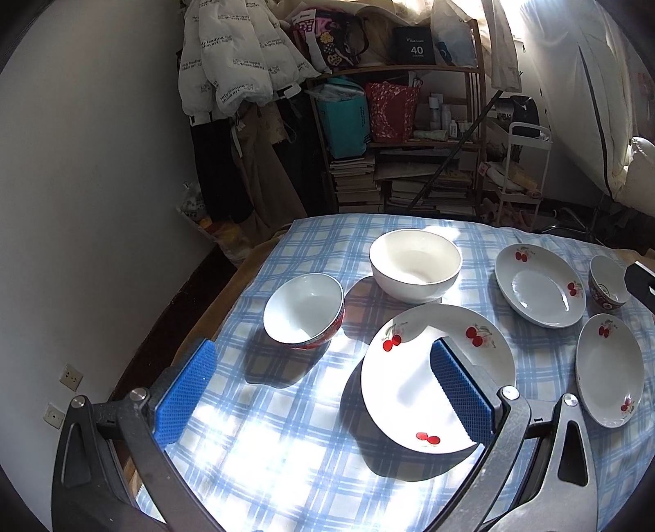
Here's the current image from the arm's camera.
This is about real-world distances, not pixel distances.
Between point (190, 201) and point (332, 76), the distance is 30 in.
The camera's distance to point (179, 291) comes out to 41 in.
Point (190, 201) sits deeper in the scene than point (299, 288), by 23 in.
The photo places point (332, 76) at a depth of 30 in.
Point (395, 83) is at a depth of 30 in.
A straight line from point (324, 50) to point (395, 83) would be 12 in long.
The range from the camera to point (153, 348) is 35 in.
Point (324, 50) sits 27 in from the camera.
